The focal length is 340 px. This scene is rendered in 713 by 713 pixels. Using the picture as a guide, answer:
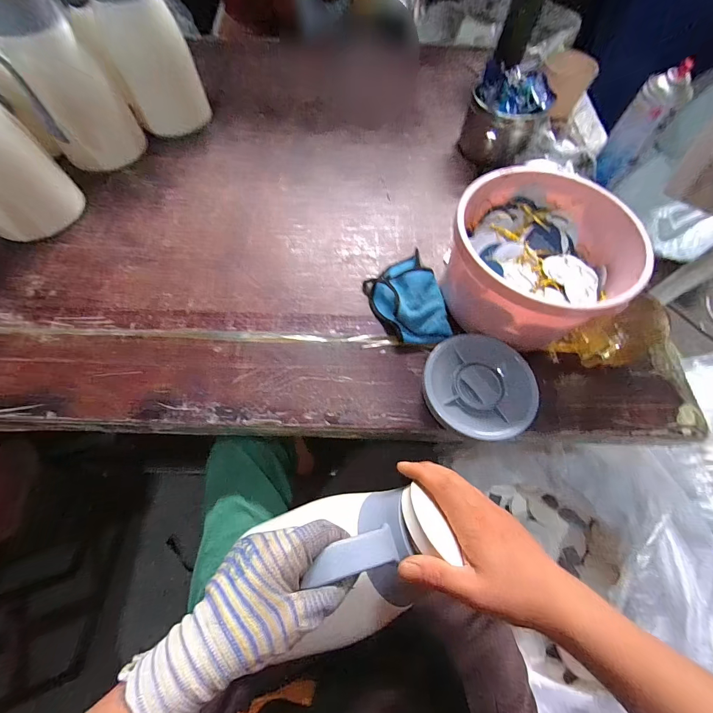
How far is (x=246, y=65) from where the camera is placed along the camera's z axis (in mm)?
794

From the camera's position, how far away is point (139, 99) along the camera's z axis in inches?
24.31

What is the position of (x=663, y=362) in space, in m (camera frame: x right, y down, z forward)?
(0.432, 0.009, 0.481)

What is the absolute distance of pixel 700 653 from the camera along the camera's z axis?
0.435 metres

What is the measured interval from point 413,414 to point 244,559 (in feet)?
0.851

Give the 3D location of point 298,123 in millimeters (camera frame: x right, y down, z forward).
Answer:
(-121, -483, 710)

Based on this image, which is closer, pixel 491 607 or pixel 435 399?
pixel 491 607

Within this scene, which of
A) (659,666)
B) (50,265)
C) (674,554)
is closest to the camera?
(659,666)

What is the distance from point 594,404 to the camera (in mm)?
456

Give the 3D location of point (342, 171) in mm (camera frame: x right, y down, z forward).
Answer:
(-26, -344, 633)

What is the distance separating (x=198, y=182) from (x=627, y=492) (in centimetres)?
87.0

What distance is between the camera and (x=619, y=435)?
0.442m

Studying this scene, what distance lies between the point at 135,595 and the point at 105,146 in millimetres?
1052

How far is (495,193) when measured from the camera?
464 millimetres

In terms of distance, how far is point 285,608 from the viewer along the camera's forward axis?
231mm

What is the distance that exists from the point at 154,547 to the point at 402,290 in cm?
100.1

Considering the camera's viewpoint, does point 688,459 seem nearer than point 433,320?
No

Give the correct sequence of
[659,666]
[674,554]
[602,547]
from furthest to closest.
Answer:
[602,547] > [674,554] > [659,666]

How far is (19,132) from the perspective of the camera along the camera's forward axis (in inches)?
18.59

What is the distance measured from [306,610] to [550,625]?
0.549 feet

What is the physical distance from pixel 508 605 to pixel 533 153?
69.8 centimetres

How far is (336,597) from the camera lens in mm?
246
